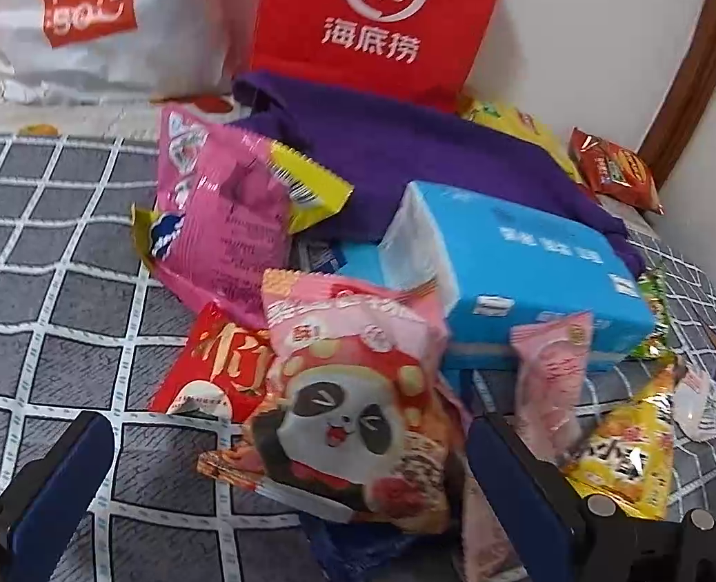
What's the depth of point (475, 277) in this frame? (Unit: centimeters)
17.7 centimeters

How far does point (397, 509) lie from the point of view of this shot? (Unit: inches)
4.5 inches

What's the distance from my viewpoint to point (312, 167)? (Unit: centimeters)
20.0 centimeters

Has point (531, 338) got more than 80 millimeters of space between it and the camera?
yes

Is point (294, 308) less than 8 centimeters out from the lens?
no

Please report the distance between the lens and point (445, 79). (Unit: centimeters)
40.2 centimeters

